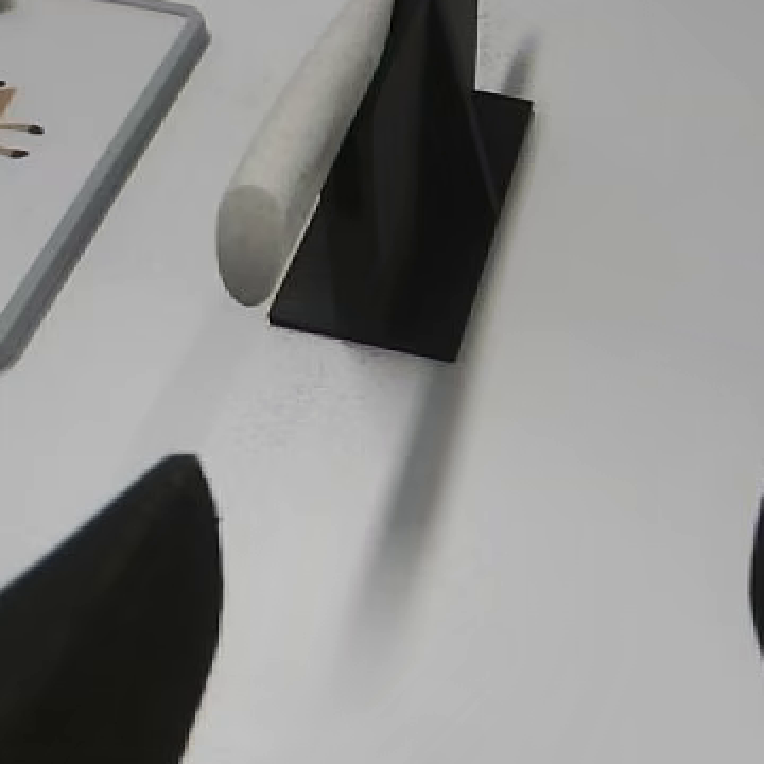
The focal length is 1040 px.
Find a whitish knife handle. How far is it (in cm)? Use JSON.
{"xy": [268, 206], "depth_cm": 26.7}
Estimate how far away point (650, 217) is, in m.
0.472
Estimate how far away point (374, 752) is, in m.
0.328
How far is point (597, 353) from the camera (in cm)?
42.5
